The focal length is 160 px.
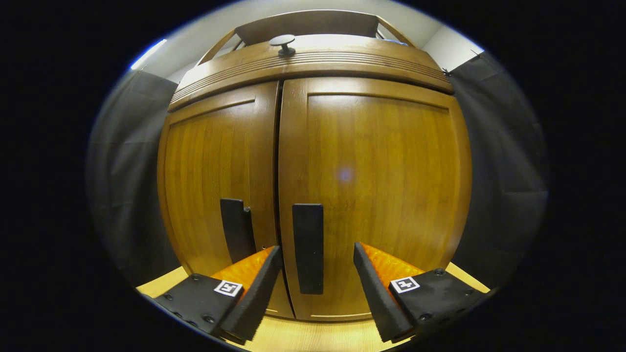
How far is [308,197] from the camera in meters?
0.186

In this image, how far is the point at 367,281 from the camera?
0.271 feet

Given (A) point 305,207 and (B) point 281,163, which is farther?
(B) point 281,163

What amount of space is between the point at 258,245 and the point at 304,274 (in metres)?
0.081

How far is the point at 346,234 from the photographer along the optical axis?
18.4cm

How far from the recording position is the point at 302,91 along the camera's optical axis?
17.8 cm

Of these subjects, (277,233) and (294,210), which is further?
(277,233)

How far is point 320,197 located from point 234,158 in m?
0.129

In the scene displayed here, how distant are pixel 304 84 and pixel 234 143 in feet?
0.437

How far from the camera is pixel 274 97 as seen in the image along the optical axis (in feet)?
0.596

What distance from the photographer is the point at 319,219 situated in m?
0.155

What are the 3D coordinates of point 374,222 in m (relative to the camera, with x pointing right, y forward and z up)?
(0.076, 0.179, -0.061)

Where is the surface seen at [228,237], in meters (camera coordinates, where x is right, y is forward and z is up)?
(-0.104, 0.155, -0.079)

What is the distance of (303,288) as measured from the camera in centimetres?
15.9

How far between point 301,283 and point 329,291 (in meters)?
0.079

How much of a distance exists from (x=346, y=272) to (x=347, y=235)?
0.245 feet

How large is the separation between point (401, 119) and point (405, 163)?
0.067 metres

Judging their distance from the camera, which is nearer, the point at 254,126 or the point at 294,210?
the point at 294,210

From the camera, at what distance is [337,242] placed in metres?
0.186

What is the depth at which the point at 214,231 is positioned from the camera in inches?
7.91

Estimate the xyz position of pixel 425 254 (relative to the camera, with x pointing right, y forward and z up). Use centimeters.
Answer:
(17.5, 17.3, -13.5)
